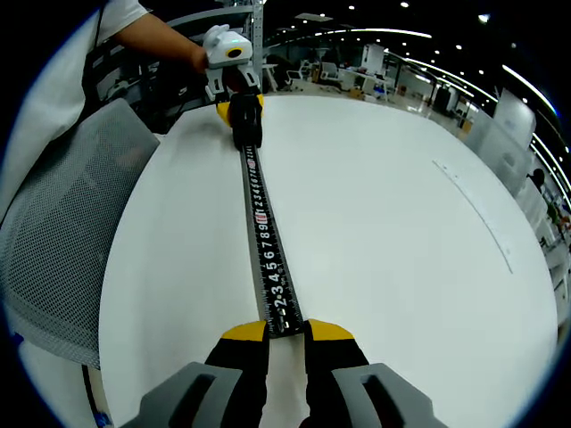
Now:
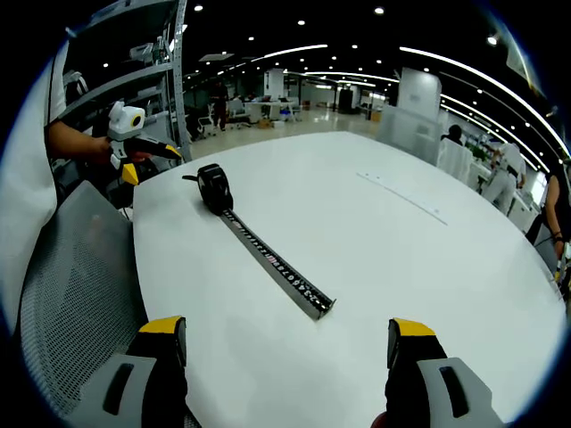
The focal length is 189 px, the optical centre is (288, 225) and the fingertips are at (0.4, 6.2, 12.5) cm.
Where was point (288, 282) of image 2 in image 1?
[258, 249]
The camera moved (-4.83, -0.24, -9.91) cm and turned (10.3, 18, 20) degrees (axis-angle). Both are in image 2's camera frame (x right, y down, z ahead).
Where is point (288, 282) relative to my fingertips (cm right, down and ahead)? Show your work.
In image 1: (258, 249)
Lens distortion: small
Corrected for the turn = (258, 249) rotated by (-10.3, -18, -20) degrees = (208, 310)
Disparity in x = 208 − 288 = -80 px
Pixels from centre = 208 − 288 = -80 px
Depth = (focal length × move right − pixels from centre × move ahead) / disparity = (189 × (-4.83) − (-80) × (-9.91)) / (-80) = (-912.87 − 792.8) / (-80) = -1705.67 / (-80) = 21.3 cm
Right of the camera ≈ 0.1 cm
Down from the camera ≈ 6.6 cm
Offset = (right, down, depth) − fingertips = (0.1, 6.6, 21.3) − (0.4, 6.2, 12.5) = (-0.3, 0.4, 8.8) cm
Would closing now pinch that exact spot? no
